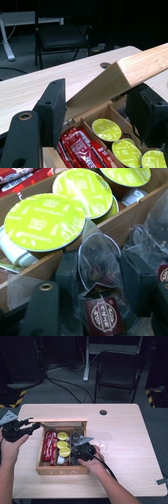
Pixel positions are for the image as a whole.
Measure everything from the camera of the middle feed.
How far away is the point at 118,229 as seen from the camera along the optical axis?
0.126m

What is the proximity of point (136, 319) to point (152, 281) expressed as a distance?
2.4 cm

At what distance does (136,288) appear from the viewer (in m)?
0.070

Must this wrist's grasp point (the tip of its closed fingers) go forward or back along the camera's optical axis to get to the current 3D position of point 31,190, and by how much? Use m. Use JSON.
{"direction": "forward", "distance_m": 0.018}

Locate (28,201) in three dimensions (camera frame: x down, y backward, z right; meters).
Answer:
(-0.036, -0.110, -0.040)

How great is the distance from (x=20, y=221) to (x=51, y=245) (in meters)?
0.028

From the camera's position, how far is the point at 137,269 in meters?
0.071

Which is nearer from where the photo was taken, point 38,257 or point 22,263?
point 38,257

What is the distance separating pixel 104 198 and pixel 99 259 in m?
0.072

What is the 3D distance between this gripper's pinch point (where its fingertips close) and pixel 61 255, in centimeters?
2.9

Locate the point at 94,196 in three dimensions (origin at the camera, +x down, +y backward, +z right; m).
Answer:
(-0.048, -0.131, 0.009)

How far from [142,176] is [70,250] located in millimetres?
108

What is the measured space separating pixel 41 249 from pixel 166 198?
0.293ft

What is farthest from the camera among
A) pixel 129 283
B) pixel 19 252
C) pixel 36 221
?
pixel 19 252

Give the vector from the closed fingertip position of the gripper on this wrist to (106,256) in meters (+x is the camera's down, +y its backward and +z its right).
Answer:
(-0.004, 0.028, 0.002)

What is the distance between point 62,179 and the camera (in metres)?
0.131

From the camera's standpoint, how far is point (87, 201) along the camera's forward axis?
128 mm

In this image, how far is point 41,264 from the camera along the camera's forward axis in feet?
0.302

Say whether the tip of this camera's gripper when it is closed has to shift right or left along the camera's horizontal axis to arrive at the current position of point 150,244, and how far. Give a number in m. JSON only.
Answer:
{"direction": "right", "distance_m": 0.041}

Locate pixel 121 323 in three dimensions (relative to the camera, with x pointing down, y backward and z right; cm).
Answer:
(4.0, -8.6, 2.1)

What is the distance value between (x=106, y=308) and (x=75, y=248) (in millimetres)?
39

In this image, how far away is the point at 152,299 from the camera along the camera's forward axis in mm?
67

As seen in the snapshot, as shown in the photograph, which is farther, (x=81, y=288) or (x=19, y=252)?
(x=19, y=252)

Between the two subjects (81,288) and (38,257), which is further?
(38,257)

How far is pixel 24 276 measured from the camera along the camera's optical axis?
8.8 cm

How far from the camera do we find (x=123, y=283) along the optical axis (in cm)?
8.3

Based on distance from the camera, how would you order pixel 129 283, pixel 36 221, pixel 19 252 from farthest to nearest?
pixel 19 252 → pixel 36 221 → pixel 129 283
